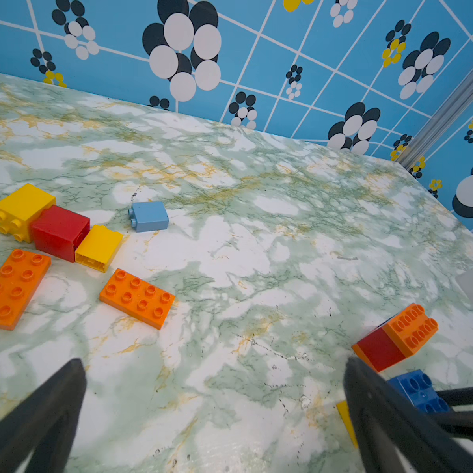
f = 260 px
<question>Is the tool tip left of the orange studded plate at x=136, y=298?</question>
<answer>no</answer>
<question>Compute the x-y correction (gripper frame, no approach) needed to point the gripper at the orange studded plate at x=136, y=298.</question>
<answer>left: 0.069 metres; down: 0.086 metres</answer>
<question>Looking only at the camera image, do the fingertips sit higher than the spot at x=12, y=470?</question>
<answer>yes</answer>
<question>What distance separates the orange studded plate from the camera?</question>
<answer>0.253 metres</answer>
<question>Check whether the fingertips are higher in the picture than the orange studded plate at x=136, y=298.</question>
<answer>no</answer>
